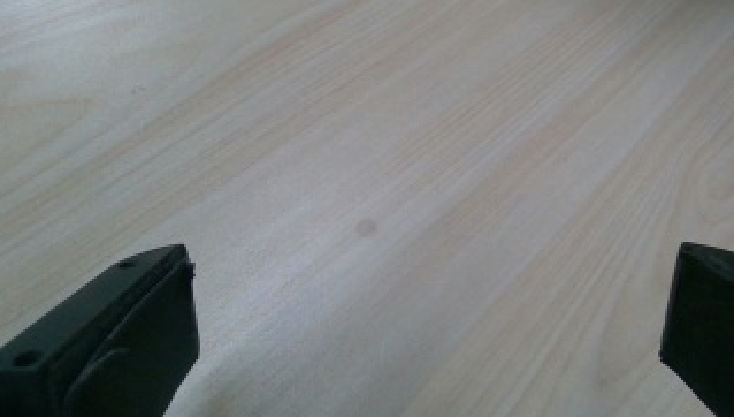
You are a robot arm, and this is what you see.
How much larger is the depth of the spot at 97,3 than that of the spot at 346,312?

3.5 cm

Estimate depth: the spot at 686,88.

20.8 cm

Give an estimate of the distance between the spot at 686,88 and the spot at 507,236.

11.9 cm

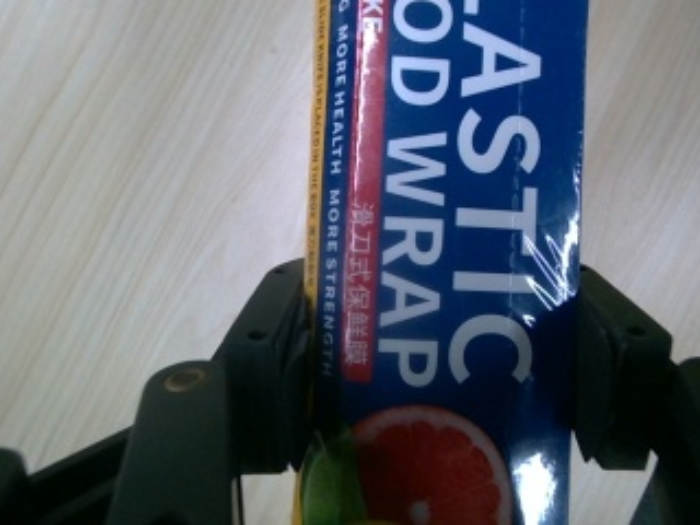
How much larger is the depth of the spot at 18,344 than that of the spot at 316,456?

16.9 cm

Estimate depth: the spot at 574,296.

8.1 cm

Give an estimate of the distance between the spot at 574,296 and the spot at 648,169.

21.2 cm

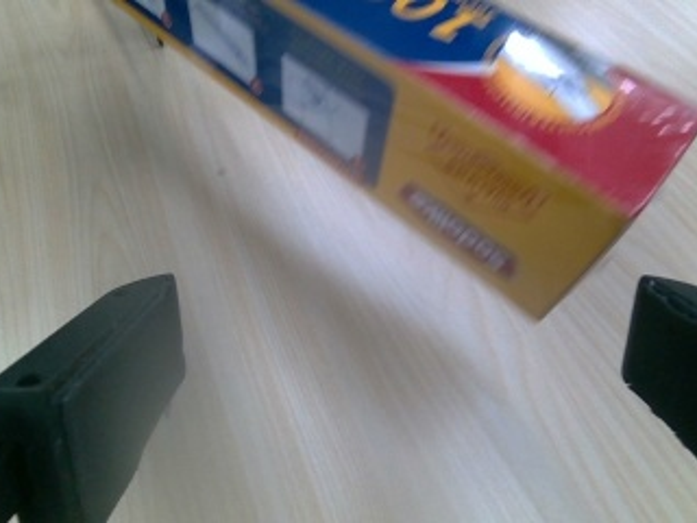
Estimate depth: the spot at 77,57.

37.3 cm

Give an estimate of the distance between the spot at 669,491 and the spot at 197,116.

35.6 cm

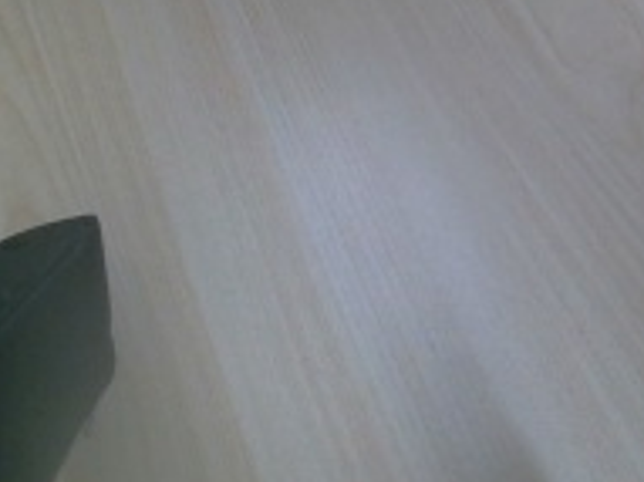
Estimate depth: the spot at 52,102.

21.3 cm

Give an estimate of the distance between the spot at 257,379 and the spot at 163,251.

4.2 cm

